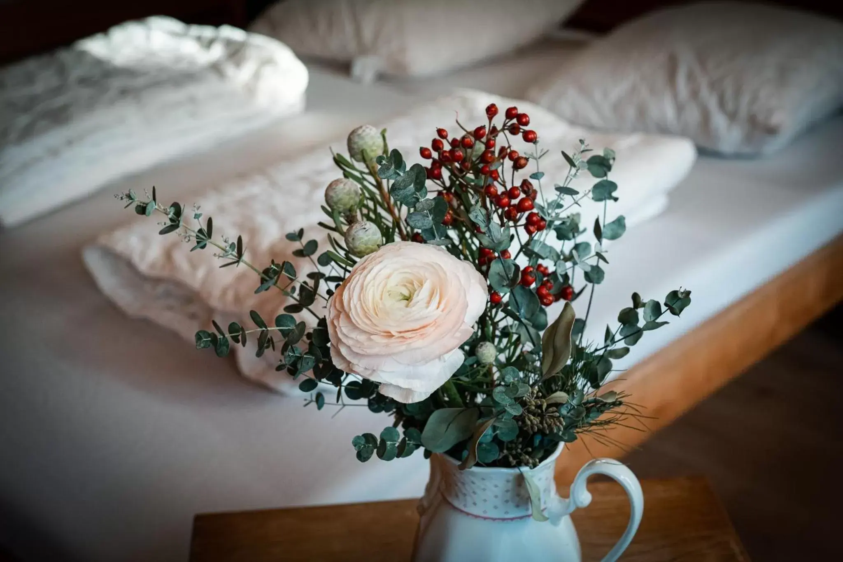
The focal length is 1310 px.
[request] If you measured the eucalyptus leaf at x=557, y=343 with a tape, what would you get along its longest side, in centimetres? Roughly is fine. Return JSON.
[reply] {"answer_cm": 5}
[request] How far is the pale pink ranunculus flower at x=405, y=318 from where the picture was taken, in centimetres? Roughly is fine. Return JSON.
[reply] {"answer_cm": 74}
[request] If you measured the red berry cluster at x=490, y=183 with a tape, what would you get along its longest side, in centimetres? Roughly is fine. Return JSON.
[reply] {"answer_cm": 13}
